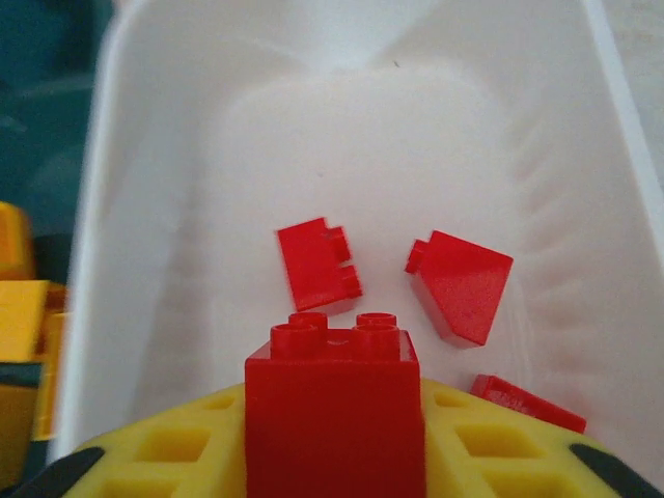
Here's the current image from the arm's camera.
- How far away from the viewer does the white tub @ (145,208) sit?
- around 0.147 meters
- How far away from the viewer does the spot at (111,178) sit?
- around 0.131 meters
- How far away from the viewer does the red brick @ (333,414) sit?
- around 0.070 meters
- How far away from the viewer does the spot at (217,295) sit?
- around 0.177 meters
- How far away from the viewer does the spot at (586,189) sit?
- around 0.133 meters
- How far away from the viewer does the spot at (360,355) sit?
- around 0.072 meters
